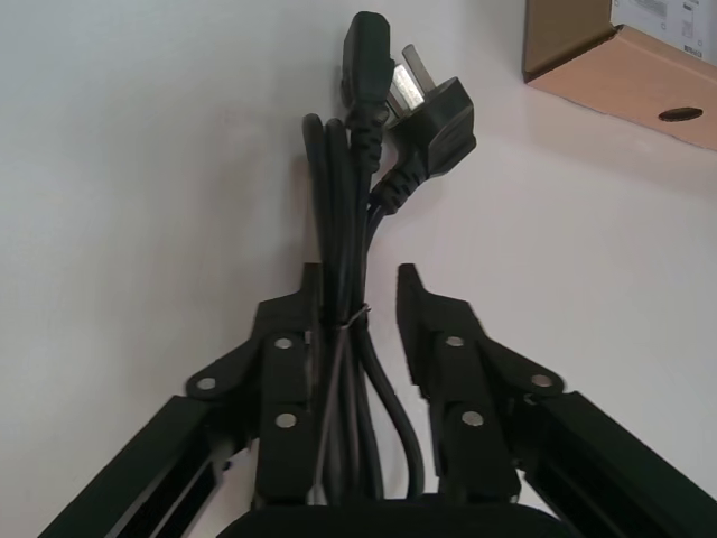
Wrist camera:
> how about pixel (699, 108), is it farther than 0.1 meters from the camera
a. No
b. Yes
b. Yes
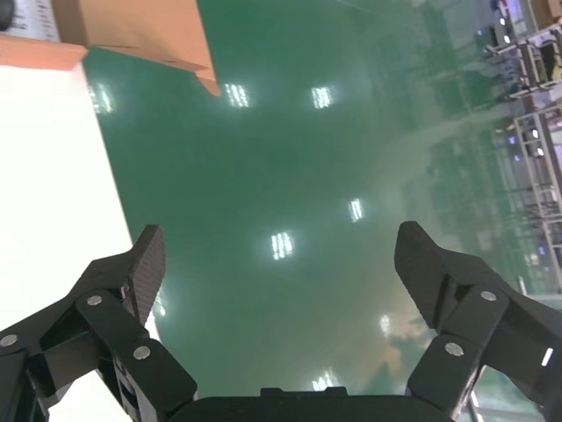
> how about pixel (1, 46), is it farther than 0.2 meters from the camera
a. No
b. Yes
b. Yes
